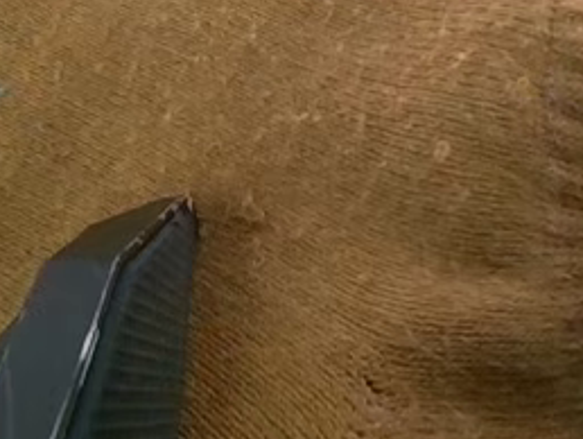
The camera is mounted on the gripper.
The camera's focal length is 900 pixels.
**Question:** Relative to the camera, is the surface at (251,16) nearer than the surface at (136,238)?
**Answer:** No

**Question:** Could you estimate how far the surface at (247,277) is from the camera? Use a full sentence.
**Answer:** In camera coordinates, the surface at (247,277) has a depth of 0.103 m.

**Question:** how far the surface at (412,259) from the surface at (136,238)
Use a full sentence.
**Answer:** The surface at (412,259) and the surface at (136,238) sit about 0.030 m from each other.

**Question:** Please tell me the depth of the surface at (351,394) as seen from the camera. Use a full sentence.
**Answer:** The distance from the camera to the surface at (351,394) is 0.092 m.

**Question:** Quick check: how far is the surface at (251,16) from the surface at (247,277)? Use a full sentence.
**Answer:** A straight line from the surface at (251,16) to the surface at (247,277) would be 0.034 m long.

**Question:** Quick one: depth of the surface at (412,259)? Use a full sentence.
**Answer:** The distance from the camera to the surface at (412,259) is 0.096 m.

